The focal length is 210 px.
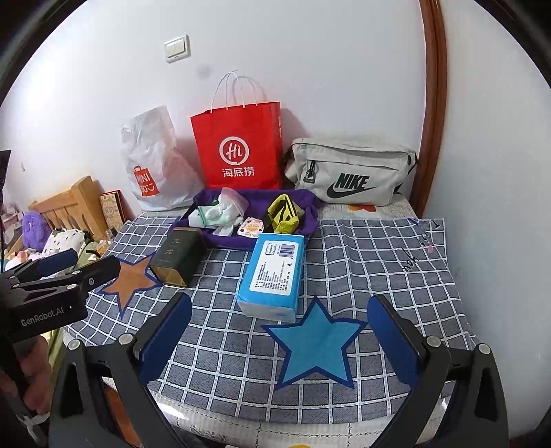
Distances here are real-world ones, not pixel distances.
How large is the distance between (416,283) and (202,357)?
0.416 m

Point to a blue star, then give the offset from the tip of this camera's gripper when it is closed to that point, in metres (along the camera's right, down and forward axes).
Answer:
(315,345), offset (0.053, 0.134, 0.163)

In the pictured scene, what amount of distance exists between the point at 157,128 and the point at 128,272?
380 millimetres

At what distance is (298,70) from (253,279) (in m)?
0.572

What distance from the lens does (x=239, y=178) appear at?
0.593m

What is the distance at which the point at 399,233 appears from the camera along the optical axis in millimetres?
476

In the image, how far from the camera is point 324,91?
0.511 meters

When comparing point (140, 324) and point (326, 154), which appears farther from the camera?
point (326, 154)

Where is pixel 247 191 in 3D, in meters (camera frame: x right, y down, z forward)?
(-0.096, -0.125, 0.604)

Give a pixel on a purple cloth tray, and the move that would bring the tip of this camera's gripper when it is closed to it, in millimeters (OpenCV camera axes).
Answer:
(214, 238), offset (-148, -28, 328)

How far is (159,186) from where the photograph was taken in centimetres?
53.4

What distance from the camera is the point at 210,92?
0.529 m

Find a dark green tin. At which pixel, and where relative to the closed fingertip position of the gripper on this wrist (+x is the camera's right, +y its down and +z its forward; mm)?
(177, 257), offset (-199, 7, 246)

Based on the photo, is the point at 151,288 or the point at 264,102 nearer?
the point at 151,288

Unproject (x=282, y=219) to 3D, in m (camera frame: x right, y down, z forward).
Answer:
(0.006, -0.035, 0.488)

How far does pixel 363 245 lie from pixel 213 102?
1.983 feet

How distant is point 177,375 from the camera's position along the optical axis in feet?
0.834

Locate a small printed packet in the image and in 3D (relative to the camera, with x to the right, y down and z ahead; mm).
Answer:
(250,227), at (-70, -16, 505)

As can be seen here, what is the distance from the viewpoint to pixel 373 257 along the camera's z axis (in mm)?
423

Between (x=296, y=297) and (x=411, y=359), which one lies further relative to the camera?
(x=296, y=297)

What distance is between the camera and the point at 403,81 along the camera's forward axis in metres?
0.442

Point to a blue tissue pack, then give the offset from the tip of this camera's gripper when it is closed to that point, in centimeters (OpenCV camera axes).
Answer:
(274, 276), offset (-1.0, 3.0, 20.7)

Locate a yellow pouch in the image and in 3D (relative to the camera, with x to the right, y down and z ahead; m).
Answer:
(284,214), at (0.010, -0.047, 0.485)
